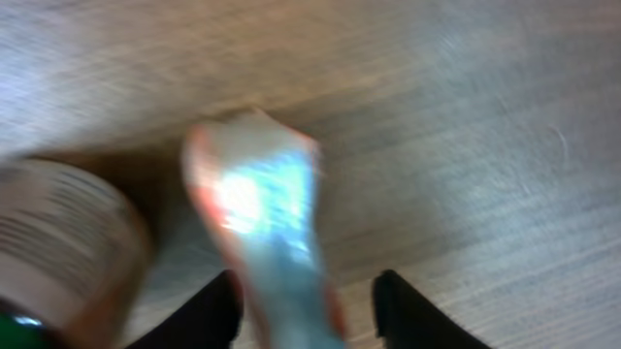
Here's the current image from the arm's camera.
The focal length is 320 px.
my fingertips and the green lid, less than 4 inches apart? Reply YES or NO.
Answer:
YES.
